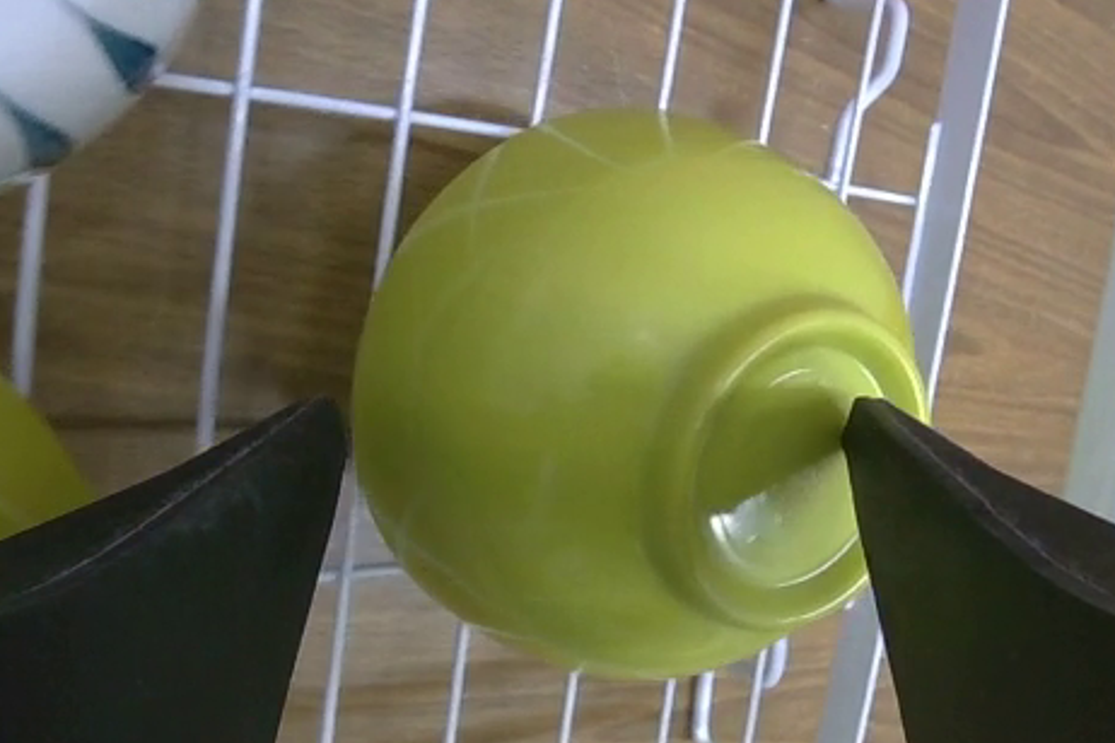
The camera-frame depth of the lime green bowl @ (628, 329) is 0.14 m.
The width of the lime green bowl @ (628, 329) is 0.08 m.
